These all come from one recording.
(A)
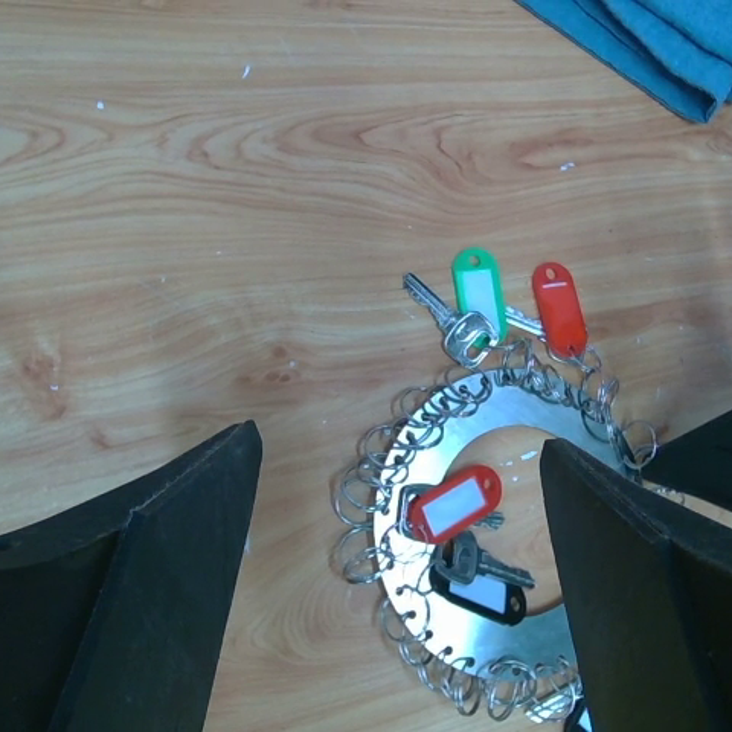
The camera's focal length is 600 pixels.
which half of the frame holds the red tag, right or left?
Right
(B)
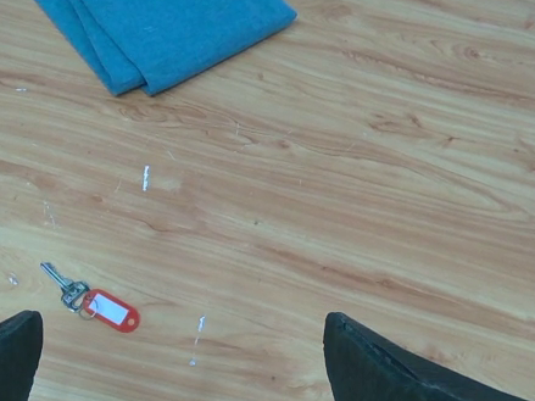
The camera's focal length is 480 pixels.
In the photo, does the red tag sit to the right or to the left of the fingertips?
Left
